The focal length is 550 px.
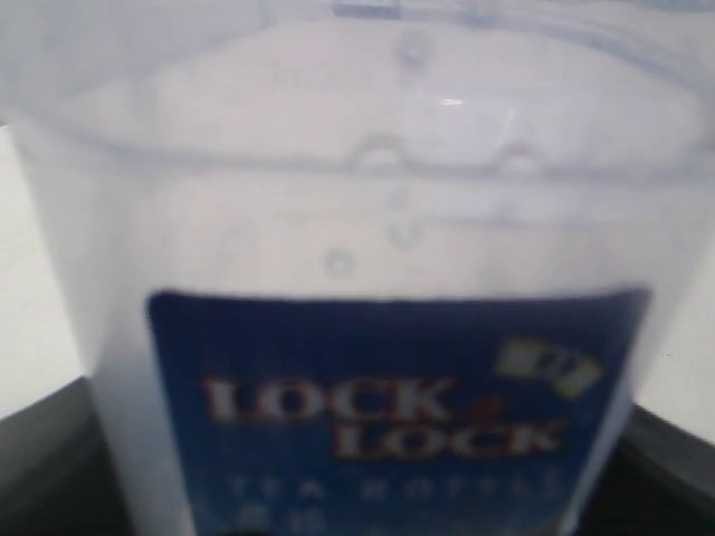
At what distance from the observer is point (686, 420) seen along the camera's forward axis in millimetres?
176

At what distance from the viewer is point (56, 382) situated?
0.638 ft

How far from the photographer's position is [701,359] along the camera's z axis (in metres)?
0.20

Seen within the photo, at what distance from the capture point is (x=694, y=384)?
0.19 meters

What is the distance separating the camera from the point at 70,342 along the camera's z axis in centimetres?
21.2

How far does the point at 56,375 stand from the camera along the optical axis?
7.76 inches
